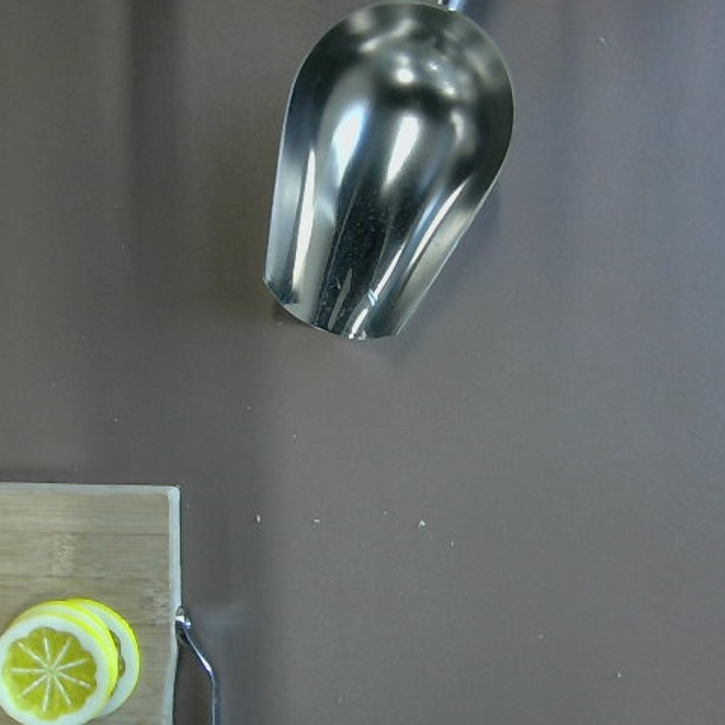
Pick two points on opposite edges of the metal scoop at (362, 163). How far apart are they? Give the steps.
Physical size ≈ 9.4 cm
Opposite edges: (280, 150), (491, 184)
Size in the image = √((491 - 280)² + (184 - 150)²) = 214 px
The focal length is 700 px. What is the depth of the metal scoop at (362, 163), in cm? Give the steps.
Depth = focal length · physical size / size in the image = 700 · 9.4 / 214 = 30.7 cm
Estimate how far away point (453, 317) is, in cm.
34.2
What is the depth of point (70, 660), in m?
0.33
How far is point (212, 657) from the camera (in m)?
0.35
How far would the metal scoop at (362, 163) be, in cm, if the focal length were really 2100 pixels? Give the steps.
Depth = focal length · physical size / size in the image = 2100 · 9.4 / 214 = 92.2 cm
